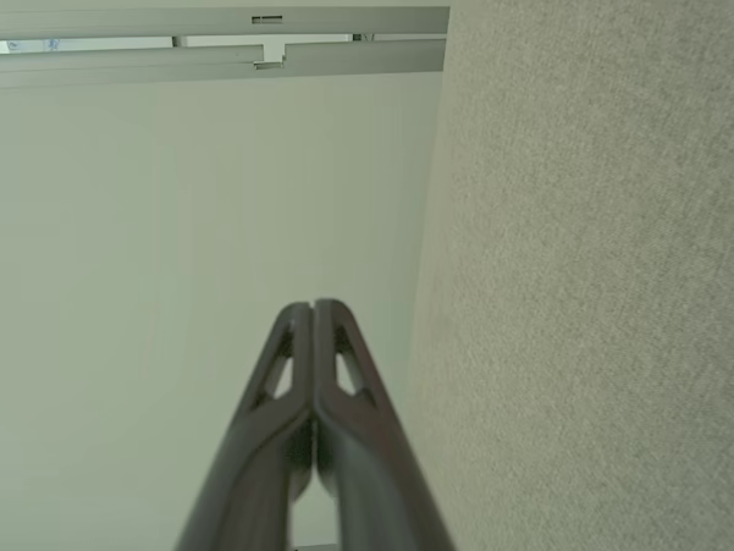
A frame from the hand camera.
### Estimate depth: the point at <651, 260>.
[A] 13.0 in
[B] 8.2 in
B

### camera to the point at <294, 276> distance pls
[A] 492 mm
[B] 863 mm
B

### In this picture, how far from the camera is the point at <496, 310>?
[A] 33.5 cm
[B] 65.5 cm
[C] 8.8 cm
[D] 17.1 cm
A

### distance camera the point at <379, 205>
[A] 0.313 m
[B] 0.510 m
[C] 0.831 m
C

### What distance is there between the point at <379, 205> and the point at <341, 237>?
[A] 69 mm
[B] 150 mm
A

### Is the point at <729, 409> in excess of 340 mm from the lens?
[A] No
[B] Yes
A

